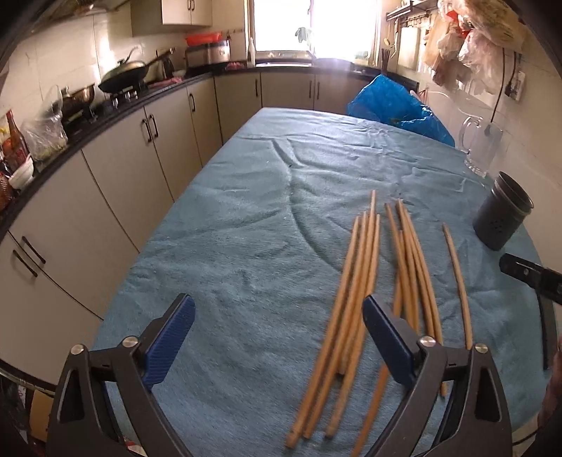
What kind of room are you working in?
A kitchen.

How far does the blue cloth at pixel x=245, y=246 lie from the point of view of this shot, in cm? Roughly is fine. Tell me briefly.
Approximately 22 cm.

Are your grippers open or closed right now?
They are open.

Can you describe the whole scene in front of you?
A table with a blue cover stands in a kitchen, with a group of thin wooden sticks lying on it, a dark cylindrical container at the right and a bright blue plastic bag at the far end. Light-coloured cabinets with dark countertops run along the left and back, with pans on a stove at the left and a bright window at the back. Plastic bags hang on the wall at the right.

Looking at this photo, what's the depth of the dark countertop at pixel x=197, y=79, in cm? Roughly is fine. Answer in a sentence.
It's about 104 cm away.

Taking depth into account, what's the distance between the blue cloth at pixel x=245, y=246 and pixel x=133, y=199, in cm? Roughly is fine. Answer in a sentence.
The distance is about 90 cm.

